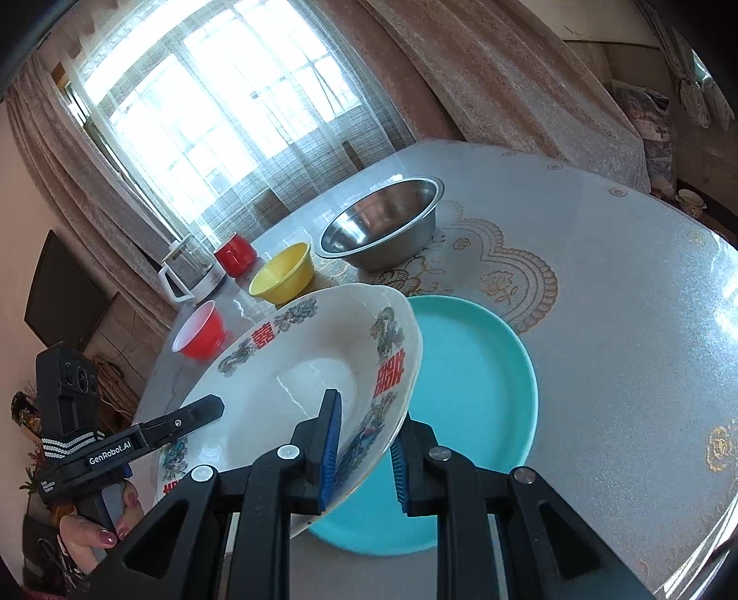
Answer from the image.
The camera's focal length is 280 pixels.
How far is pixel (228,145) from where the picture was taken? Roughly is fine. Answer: Its depth is about 87 cm.
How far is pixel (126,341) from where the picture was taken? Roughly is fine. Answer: Its depth is about 127 cm.
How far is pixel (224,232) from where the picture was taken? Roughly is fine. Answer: Its depth is about 105 cm.
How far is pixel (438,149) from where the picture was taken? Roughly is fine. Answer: Its depth is about 59 cm.
